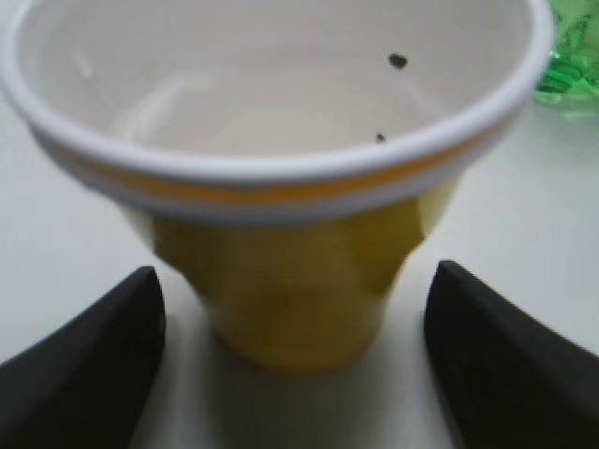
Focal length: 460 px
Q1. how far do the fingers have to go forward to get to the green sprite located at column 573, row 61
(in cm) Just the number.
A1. 8.0

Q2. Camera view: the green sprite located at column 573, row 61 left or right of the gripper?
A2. right

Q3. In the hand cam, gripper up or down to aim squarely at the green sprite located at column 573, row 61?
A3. up

